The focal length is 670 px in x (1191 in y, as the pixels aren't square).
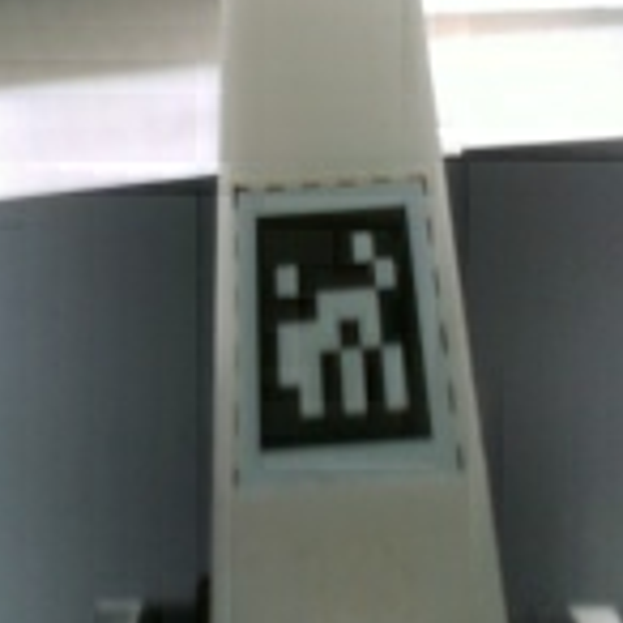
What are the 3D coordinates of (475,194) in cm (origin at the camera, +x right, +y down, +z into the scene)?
(5.5, -2.2, 22.7)

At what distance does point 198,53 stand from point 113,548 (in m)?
0.17

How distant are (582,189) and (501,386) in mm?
58

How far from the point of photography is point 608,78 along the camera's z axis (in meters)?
0.18

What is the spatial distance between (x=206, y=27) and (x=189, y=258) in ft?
0.21

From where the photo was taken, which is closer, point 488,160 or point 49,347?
point 488,160

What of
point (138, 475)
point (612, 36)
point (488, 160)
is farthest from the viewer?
point (138, 475)

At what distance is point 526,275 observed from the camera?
0.797ft

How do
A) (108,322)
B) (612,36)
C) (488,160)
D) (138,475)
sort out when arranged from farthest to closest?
(138,475)
(108,322)
(488,160)
(612,36)

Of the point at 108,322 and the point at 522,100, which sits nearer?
the point at 522,100

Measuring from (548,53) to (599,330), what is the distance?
0.333 ft

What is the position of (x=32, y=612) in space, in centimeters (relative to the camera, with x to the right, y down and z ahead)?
(-13.5, 8.2, 32.7)

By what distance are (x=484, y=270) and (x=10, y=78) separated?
0.16m

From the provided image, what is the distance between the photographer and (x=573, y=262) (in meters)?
0.24

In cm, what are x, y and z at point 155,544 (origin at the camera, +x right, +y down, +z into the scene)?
(-7.1, 5.9, 30.6)

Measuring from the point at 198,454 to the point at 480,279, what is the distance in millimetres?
121

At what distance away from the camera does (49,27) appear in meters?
0.18

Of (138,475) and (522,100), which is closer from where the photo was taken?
(522,100)

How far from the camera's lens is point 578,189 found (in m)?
0.23

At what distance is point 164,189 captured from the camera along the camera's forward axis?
0.22 metres

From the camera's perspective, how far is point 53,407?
266 mm

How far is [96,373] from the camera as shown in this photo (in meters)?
0.26

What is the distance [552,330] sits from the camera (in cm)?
25.5
